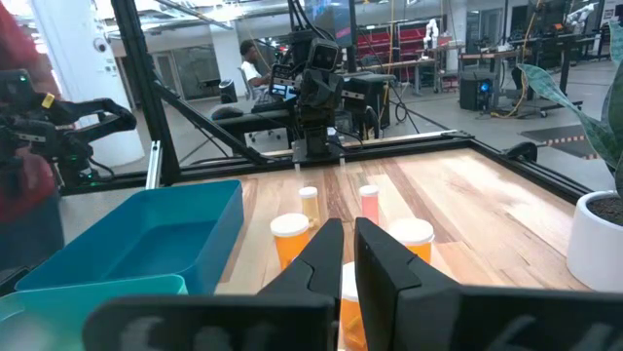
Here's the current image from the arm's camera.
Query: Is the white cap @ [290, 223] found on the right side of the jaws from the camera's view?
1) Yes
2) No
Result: 2
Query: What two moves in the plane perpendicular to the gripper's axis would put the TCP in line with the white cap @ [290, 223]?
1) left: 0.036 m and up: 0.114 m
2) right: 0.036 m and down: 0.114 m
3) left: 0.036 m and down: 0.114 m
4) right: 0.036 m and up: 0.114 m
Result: 3
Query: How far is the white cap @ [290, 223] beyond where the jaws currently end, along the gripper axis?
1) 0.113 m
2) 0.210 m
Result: 2
